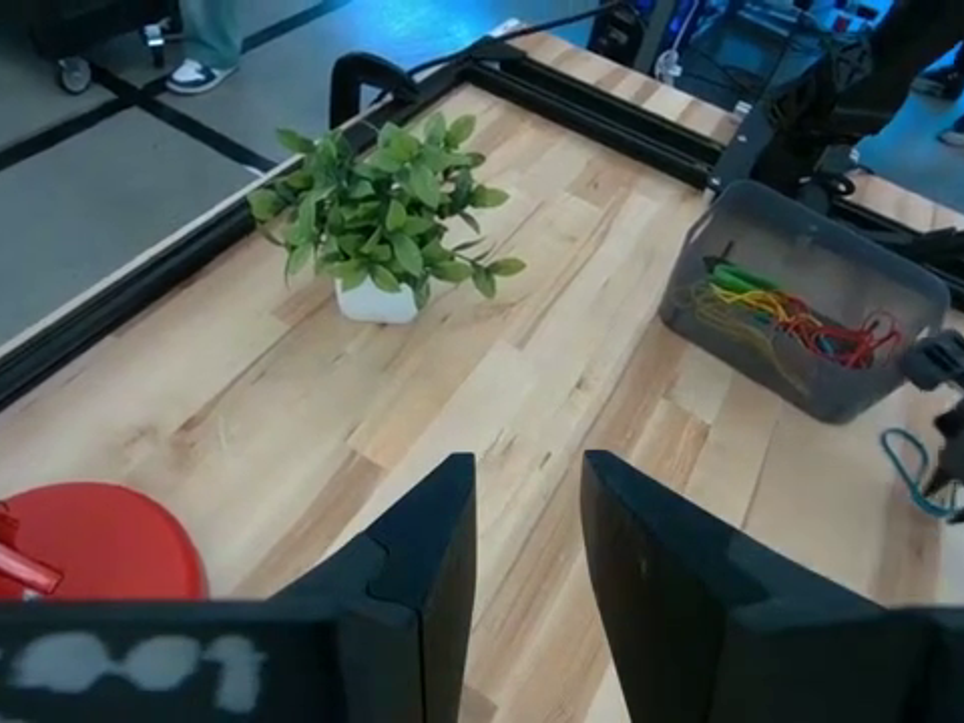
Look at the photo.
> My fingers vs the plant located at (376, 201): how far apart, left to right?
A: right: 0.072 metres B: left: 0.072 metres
B
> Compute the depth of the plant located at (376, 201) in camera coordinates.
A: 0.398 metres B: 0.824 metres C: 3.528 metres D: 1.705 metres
A
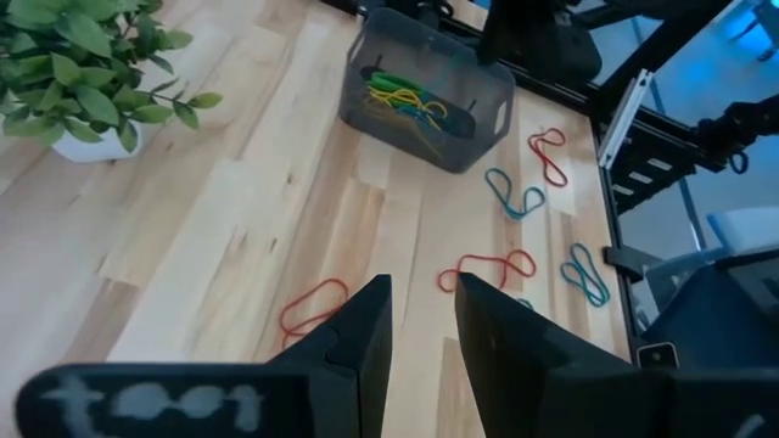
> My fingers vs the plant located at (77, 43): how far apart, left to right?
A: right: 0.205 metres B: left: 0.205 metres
B
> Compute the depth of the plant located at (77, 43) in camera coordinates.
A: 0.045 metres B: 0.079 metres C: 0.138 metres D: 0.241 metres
D
